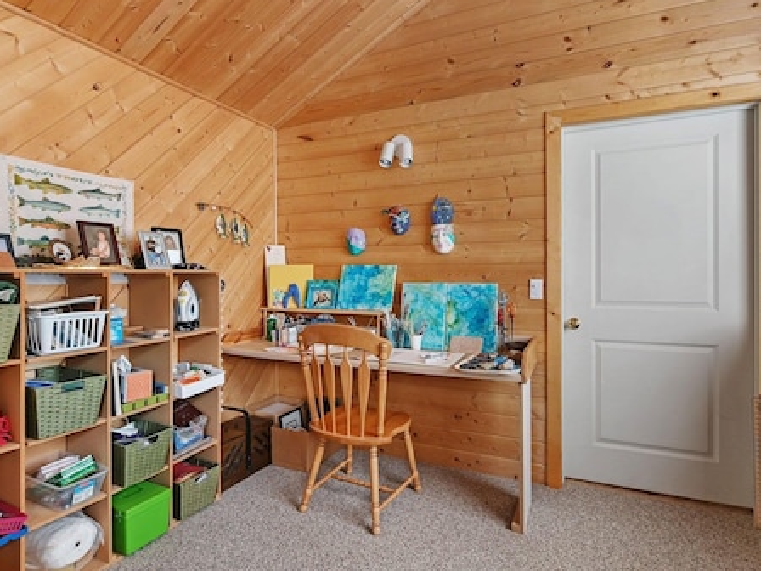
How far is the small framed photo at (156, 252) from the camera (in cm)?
235.9
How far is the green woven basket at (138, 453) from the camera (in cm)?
208.6
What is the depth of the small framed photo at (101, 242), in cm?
213.5
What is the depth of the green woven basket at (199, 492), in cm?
233.0
